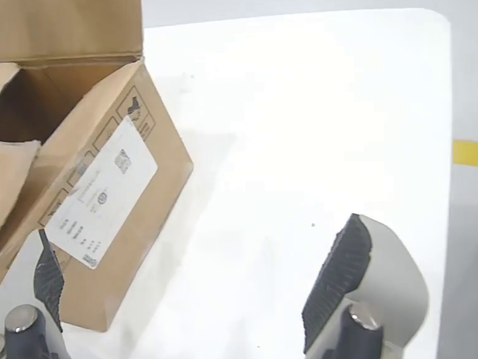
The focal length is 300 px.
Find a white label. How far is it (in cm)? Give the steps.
Pixel: (88, 220)
Opposite edges: (66, 252), (141, 140)
Apparent span = √((141 − 66)² + (252 − 140)²) = 135 px
Physical span ≈ 12.5 cm
Depth = focal length × physical span ÷ apparent span = 300 × 12.5 ÷ 135 = 27.8 cm
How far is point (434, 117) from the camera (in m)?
0.323
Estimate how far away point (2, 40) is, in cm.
35.8
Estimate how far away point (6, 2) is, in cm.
32.7
